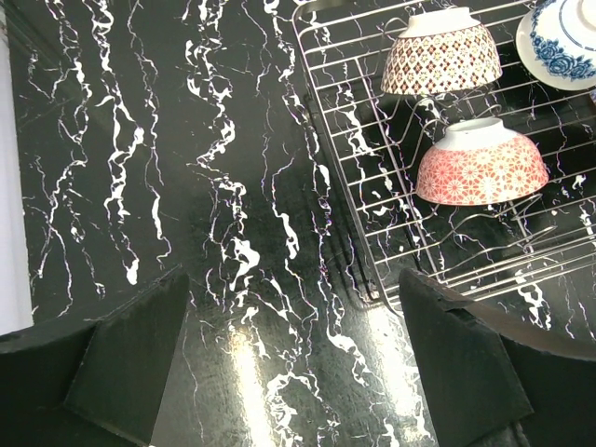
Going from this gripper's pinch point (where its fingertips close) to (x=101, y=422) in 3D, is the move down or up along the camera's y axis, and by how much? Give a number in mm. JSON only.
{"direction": "down", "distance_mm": 26}

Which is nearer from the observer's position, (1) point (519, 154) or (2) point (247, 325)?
(1) point (519, 154)

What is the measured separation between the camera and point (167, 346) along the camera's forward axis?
0.124 meters

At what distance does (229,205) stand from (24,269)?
23.3 cm

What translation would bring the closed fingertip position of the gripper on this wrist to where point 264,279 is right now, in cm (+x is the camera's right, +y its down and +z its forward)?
(-3.7, 3.9, 24.9)

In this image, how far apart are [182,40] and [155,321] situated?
0.447 m

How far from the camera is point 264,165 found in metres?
0.425

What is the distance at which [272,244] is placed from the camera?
0.406 m

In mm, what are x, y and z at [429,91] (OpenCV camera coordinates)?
(118, -122, 325)

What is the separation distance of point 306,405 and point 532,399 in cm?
34.4

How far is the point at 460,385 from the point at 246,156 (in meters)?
0.369

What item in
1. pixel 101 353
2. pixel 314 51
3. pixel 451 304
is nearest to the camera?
pixel 101 353

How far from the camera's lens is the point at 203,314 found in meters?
0.389

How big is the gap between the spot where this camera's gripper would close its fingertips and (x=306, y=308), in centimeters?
25.4

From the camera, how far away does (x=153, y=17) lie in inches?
18.23

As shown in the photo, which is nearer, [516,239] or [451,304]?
[451,304]

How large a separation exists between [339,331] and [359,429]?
0.329ft

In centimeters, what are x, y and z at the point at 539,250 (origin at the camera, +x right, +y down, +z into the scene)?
(27.6, 2.7, 41.2)

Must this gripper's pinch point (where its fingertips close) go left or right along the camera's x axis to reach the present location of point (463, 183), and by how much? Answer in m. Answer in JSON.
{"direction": "right", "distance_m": 0.145}

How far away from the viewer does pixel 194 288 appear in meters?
0.395

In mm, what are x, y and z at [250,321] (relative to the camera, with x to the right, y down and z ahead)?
(-53, 102, 389)

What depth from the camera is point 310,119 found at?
439 mm

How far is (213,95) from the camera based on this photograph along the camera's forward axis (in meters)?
0.442

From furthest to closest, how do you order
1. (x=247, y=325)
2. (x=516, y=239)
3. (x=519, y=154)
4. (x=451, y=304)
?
(x=516, y=239) > (x=247, y=325) > (x=519, y=154) > (x=451, y=304)

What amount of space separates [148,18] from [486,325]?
1.749 ft

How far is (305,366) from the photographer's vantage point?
1.250 ft

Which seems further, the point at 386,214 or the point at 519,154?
the point at 386,214
